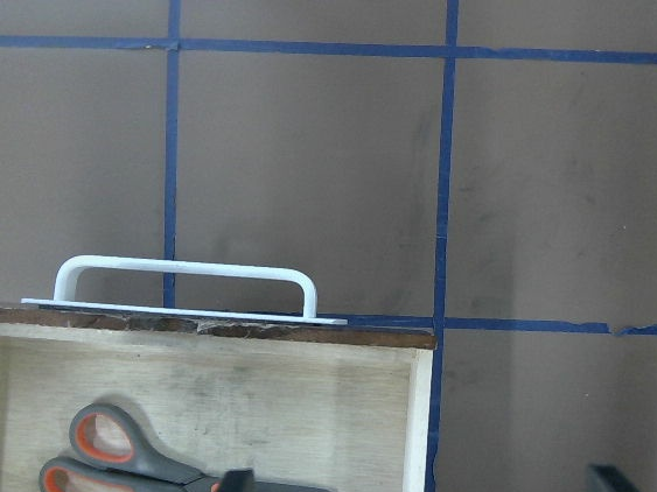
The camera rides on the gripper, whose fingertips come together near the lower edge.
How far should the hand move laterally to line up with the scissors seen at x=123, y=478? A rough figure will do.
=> left by 185 millimeters
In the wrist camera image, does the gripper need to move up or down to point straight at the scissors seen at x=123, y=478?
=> down
